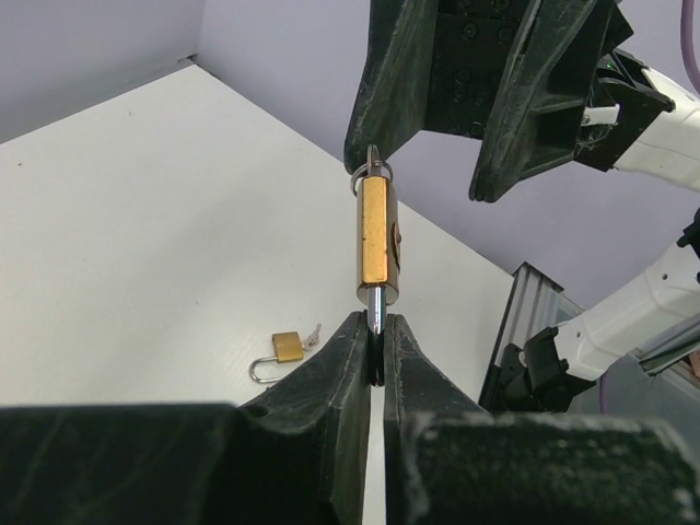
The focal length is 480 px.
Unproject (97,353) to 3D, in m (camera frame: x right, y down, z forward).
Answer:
(-0.259, 0.095, 0.514)

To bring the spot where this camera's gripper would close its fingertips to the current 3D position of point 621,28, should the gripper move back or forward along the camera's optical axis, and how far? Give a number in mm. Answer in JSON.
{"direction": "forward", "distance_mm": 96}

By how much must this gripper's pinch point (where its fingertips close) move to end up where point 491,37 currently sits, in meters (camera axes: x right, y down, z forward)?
(0.048, -0.111, 0.041)

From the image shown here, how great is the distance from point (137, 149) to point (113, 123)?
0.06 metres

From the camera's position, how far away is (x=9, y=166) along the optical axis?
61.7 centimetres

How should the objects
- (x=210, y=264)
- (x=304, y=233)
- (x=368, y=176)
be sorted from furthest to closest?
(x=304, y=233) → (x=210, y=264) → (x=368, y=176)

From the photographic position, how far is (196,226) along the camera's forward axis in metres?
0.66

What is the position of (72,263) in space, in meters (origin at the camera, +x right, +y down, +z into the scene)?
(-0.312, 0.001, 0.567)

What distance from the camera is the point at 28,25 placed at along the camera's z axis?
2.001 ft

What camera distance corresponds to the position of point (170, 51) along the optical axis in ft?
2.82

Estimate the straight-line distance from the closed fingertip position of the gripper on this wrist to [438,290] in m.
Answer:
0.62

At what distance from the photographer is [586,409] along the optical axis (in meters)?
0.71

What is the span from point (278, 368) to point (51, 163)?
394mm

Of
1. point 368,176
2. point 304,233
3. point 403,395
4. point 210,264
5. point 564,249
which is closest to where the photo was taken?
point 403,395

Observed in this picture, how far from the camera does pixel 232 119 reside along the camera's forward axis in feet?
2.72

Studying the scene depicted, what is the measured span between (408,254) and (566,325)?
0.29 metres

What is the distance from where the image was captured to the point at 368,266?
0.13 metres

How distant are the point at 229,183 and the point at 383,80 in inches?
24.07

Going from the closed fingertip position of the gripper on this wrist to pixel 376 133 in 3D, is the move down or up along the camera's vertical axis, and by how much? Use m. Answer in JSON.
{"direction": "up", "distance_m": 0.061}

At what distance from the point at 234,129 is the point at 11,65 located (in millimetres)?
294

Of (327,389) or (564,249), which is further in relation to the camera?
(564,249)

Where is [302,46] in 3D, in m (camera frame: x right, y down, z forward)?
(-0.079, -0.369, 0.824)

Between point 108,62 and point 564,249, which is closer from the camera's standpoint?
point 108,62

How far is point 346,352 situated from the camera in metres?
0.11

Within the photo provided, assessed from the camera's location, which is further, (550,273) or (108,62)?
(550,273)

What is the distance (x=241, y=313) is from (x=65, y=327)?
0.18 m

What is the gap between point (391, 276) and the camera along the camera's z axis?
13.0 centimetres
